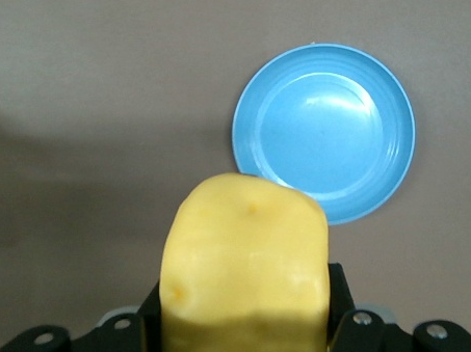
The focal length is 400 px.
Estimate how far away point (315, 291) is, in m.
0.12
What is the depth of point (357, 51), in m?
0.42
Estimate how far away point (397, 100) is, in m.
0.43
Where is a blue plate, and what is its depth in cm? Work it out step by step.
Location: (323, 123)
Endpoints: (250, 82), (406, 171)
Size in the image = sqrt((406 - 250)**2 + (171 - 82)**2) = 180 px
True size ~ 19.5 cm
Distance from the camera = focal length * true size / size in the image = 400 * 19.5 / 180 = 43.3 cm
